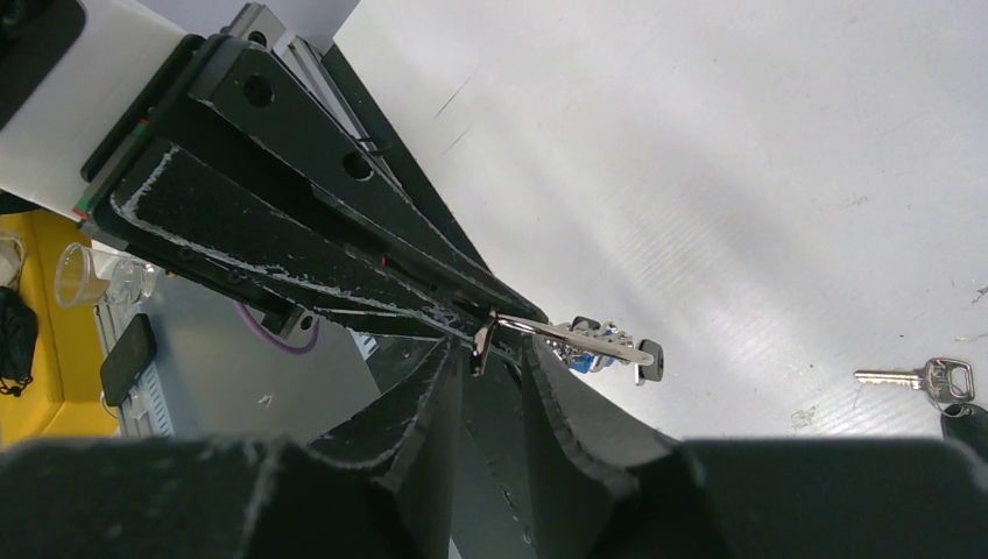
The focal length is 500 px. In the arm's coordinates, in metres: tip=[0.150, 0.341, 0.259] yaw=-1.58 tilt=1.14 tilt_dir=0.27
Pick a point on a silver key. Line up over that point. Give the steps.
Silver key: at (931, 379)
Spot straight below the gripper: (517, 346)
Error right in the picture ≈ 0.142 m
Error up in the picture ≈ -0.012 m
Picture right, in the arm's axes = (cos(yaw), sin(yaw)) = (cos(-1.58), sin(-1.58)) = (-0.009, -1.000)
Picture up, in the arm's axes = (-sin(yaw), cos(yaw)) = (1.000, -0.009)
Move = error right · picture right + error up · picture up = 0.142 · (-0.009, -1.000) + (-0.012) · (1.000, -0.009) = (-0.013, -0.142) m
New position = tip + move = (0.150, 0.341) + (-0.013, -0.142) = (0.137, 0.199) m
Distance to move = √((-0.013)² + (-0.142)²) = 0.143 m
Lined up before the move (within 0.02 m)? 0.143 ≥ 0.02, so no
